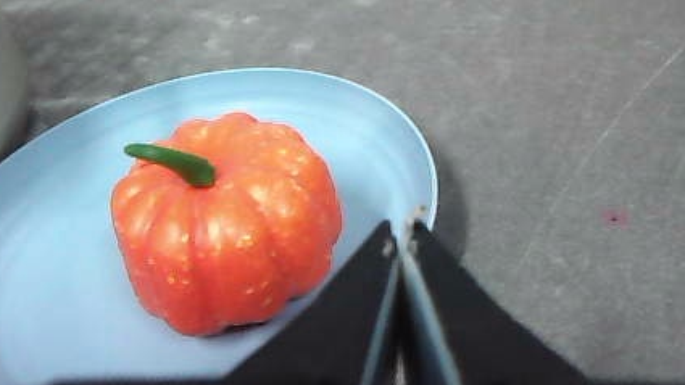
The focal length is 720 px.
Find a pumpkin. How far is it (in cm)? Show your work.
Location: (226, 224)
Edge pixels: (121, 249), (336, 191)
Size in the image = sqrt((336 - 121)^2 + (249 - 191)^2) = 223 px
Actual size: about 7.4 cm
Distance from the camera = focal length * actual size / size in the image = 720 * 7.4 / 223 = 23.9 cm
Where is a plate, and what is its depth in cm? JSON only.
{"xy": [20, 279], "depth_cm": 29.3}
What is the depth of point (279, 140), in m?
0.26
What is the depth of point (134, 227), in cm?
23.9
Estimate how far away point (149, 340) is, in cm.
26.3
